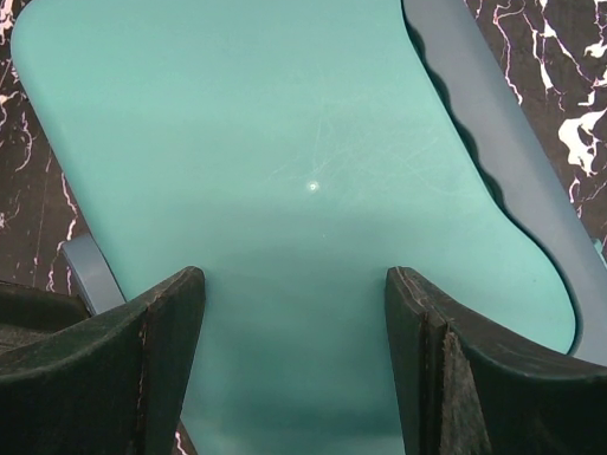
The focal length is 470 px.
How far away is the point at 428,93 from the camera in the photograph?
0.150 m

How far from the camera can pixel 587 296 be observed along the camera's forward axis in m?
0.146

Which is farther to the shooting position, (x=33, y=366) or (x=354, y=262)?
(x=354, y=262)

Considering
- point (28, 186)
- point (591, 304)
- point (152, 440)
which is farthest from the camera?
point (28, 186)

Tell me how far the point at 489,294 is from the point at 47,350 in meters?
0.124

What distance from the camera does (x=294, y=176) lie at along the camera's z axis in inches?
6.00

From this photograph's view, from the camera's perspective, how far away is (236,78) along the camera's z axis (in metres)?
0.155

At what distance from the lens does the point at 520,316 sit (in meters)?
0.148

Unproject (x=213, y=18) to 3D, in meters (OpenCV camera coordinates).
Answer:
(-0.030, -0.070, 0.155)

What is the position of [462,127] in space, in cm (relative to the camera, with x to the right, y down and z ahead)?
(5.2, -3.3, 15.0)

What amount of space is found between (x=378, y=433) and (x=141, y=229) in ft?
0.337

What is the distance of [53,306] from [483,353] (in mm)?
172

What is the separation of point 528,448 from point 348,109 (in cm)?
11.6

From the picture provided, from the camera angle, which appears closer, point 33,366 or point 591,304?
point 33,366

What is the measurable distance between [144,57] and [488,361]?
0.142 metres

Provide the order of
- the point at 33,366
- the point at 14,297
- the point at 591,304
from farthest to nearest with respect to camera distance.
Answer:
the point at 14,297, the point at 591,304, the point at 33,366

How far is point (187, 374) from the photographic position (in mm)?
130

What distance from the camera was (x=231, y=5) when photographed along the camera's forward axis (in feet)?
0.508

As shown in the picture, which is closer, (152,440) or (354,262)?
(152,440)

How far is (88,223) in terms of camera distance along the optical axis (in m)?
0.161

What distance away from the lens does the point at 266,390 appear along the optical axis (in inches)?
6.02

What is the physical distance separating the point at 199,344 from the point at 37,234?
0.727 ft

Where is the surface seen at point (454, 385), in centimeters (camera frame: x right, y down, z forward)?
(2.6, 2.7, 7.9)
